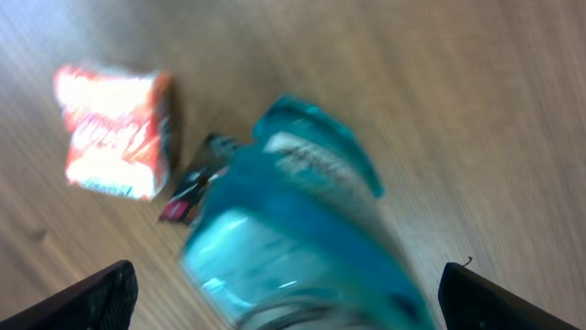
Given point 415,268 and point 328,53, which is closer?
point 328,53

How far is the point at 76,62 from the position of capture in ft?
0.62

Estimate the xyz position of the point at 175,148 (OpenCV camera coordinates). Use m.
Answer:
(-0.076, -0.011, 0.202)

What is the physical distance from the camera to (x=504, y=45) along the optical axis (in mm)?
167

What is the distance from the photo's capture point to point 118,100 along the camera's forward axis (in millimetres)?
161

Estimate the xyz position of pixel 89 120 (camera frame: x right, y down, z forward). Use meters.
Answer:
(-0.109, -0.024, 0.166)

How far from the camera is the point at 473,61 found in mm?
171

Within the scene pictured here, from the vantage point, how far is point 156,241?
231 mm

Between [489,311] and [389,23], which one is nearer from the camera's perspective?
[489,311]

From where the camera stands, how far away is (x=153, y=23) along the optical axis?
0.579ft

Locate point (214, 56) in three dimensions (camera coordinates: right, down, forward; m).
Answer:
(-0.045, -0.062, 0.180)

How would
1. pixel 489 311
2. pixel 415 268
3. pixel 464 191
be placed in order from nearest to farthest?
pixel 489 311
pixel 464 191
pixel 415 268

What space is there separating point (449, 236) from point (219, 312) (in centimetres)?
18.0

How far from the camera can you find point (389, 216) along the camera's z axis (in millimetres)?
207

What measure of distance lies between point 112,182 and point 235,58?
10.0 cm

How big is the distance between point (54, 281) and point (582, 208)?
384 mm

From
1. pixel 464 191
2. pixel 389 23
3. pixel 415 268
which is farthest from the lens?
pixel 415 268

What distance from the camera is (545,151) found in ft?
0.60

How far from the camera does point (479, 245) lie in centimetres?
20.9

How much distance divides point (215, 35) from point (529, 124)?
0.18 metres

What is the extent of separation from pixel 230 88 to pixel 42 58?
0.388 feet

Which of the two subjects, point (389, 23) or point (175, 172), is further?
point (175, 172)

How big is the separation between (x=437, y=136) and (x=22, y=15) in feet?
0.83
